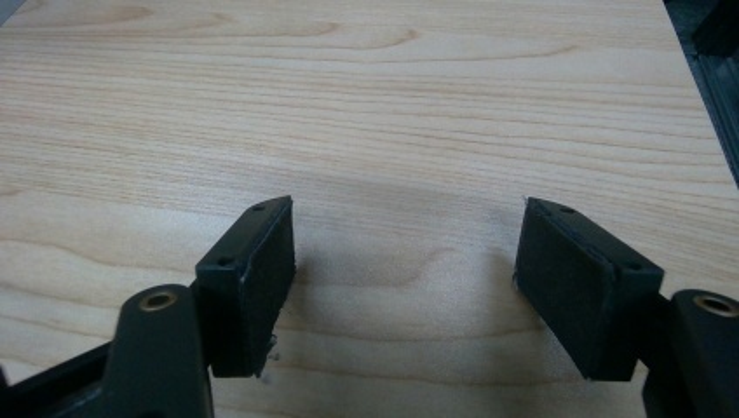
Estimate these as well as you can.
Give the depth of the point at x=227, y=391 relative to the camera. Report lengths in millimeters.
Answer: 92 mm, roughly.
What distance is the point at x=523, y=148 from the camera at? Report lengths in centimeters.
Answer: The depth is 12.7 cm.
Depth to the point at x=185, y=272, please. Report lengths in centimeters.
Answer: About 10.7 cm.
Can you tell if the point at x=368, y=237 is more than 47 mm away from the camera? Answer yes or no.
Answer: yes
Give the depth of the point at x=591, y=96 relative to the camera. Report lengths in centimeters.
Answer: Its depth is about 13.8 cm.
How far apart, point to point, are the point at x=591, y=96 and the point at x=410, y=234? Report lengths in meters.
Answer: I get 0.089 m.
